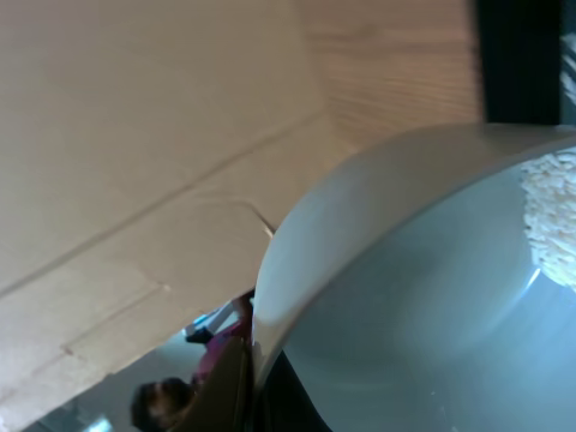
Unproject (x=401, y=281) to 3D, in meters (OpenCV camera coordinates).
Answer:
(0.036, 0.021, 0.128)

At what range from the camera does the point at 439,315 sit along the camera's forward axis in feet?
0.446

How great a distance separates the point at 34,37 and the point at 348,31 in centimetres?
23.1

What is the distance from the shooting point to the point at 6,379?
0.353m

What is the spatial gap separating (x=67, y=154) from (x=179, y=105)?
10.0 centimetres

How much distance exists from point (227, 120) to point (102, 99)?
4.23 inches

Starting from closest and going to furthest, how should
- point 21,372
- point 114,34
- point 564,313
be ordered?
point 564,313, point 114,34, point 21,372

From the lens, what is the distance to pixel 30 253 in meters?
0.316

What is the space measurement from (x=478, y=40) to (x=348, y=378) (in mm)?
141

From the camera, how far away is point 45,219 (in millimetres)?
310

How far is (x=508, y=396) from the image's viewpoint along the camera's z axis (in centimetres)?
13.4

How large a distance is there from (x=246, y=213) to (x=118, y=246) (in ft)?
0.428

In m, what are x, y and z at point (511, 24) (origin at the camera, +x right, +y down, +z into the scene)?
(0.091, -0.078, 0.166)

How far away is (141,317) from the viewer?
396mm

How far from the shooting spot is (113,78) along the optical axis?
11.60 inches

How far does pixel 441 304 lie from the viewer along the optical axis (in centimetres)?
13.5

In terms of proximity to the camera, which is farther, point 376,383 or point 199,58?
point 199,58

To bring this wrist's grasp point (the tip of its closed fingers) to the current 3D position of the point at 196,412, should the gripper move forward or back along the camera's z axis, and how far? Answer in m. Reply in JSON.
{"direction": "back", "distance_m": 0.036}

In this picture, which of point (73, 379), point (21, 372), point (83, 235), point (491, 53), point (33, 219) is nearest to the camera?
point (491, 53)

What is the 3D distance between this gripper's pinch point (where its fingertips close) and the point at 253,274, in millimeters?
348

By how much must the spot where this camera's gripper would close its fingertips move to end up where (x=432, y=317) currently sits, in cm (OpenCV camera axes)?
(5.8, 0.0, 4.1)

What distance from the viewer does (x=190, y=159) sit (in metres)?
0.351

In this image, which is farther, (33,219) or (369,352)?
(33,219)

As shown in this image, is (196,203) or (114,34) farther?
(196,203)

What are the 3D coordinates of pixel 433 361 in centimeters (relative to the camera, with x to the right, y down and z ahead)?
(5.0, 5.0, 13.9)

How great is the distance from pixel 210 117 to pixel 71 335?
9.97 inches

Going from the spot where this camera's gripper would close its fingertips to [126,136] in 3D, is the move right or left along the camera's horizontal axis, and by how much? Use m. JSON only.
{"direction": "left", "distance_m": 0.126}
